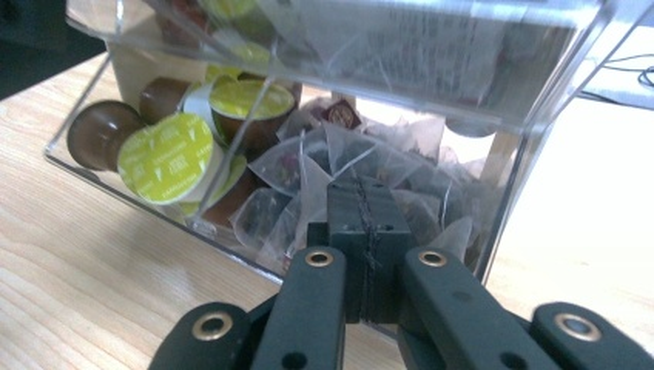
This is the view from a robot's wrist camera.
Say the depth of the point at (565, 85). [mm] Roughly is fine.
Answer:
102
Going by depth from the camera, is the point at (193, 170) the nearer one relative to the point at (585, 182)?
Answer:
Yes.
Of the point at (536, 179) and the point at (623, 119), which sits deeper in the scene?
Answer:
point at (623, 119)
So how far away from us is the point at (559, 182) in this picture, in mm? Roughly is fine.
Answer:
271
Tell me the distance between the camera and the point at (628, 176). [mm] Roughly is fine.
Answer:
271
